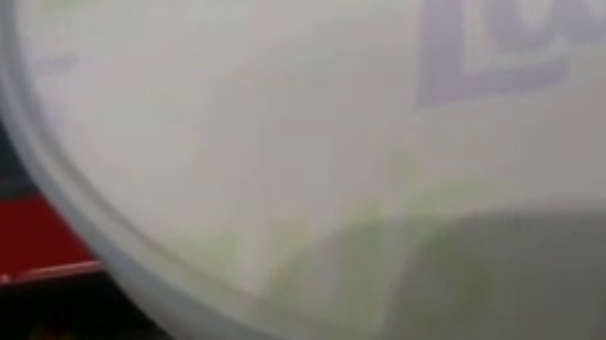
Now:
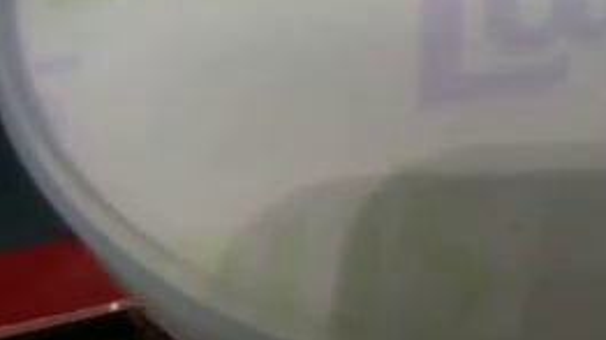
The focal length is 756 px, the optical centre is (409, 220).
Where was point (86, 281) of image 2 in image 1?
hidden
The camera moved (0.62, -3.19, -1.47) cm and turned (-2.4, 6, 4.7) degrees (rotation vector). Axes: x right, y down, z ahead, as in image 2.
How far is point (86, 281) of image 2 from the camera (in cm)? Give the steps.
Match in image 1: hidden, so can't triangulate
Depth by eye ≈ 33.8 cm
